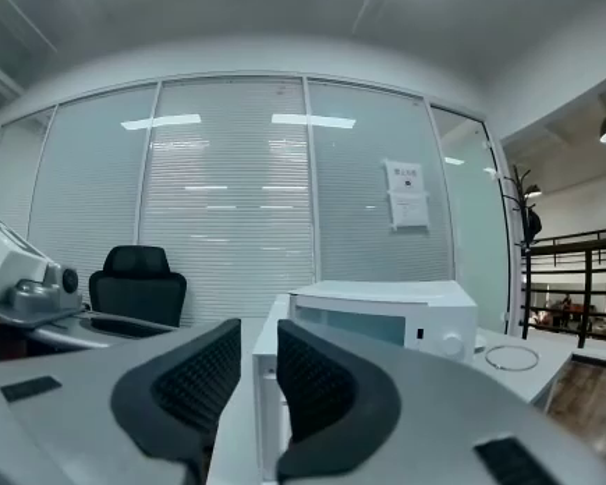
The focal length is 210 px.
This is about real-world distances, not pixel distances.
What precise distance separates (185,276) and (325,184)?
976 mm

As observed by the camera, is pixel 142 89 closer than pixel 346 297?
No

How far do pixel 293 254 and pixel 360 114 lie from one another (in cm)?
108.2

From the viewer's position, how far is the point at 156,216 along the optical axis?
102.0cm

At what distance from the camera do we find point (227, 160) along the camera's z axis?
112.5 cm

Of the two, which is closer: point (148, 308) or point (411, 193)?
point (148, 308)

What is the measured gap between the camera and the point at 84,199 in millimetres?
890

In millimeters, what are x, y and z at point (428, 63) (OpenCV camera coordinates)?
(1332, -1677, 1537)

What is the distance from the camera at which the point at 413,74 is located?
1.475 m

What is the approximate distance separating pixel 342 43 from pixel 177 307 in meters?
2.296

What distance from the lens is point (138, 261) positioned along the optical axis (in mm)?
875

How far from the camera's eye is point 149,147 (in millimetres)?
1010

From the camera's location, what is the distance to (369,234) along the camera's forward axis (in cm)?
130.4

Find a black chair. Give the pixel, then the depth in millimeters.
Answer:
[137,280], 857 millimeters

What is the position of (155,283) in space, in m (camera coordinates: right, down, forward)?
(-0.733, 0.232, 0.906)

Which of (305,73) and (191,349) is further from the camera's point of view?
(305,73)

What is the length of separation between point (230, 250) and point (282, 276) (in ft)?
1.055

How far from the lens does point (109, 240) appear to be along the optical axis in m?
0.935
